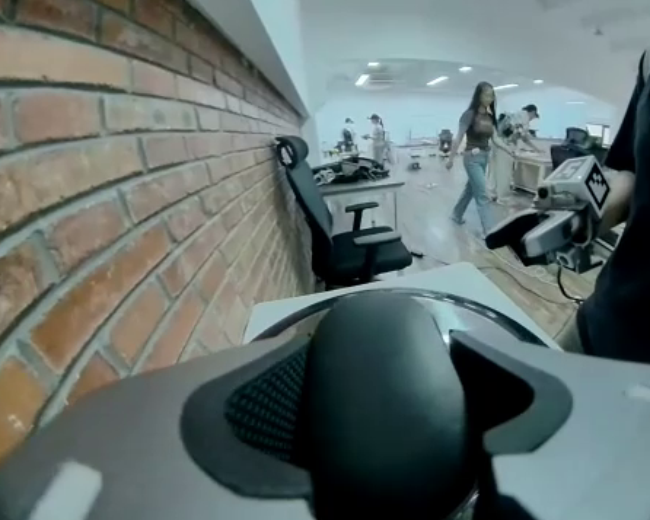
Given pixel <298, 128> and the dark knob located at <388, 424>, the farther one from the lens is pixel <298, 128>.
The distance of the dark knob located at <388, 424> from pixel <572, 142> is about 2.36 m.
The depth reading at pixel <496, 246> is 0.26 m.
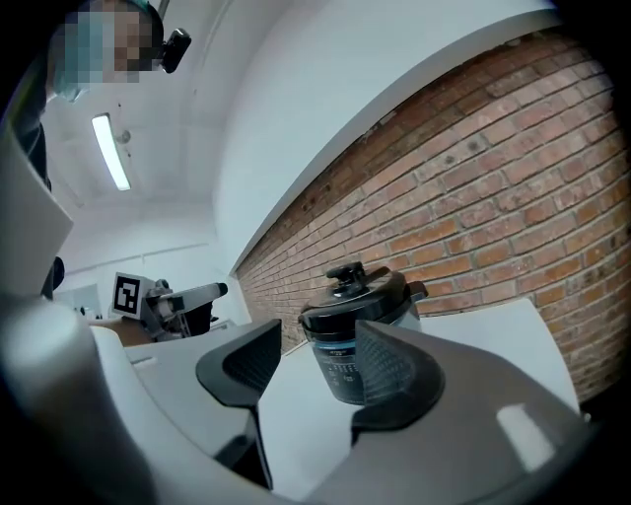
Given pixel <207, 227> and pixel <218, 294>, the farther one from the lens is pixel <207, 227>.
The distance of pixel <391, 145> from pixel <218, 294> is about 0.62 m.
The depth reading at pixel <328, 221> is 0.69 m.
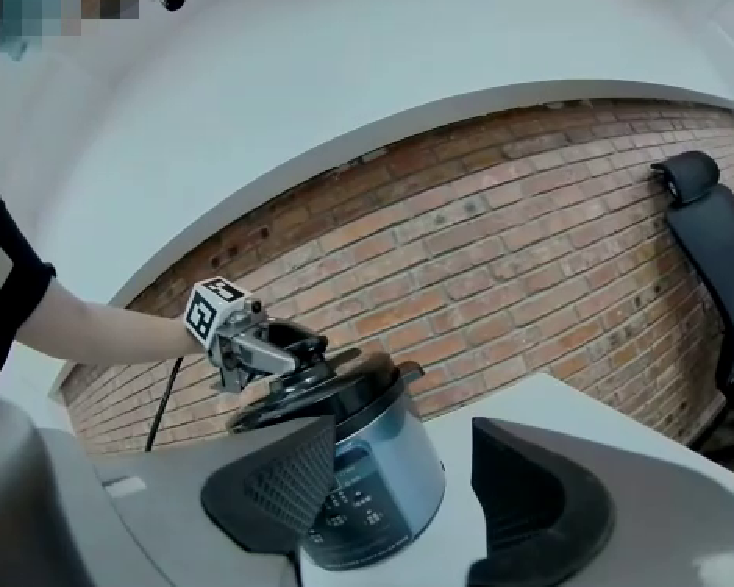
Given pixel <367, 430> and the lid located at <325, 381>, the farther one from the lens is the lid located at <325, 381>.
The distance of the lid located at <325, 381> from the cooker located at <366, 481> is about 0.11 m.
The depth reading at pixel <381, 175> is 0.59 m.
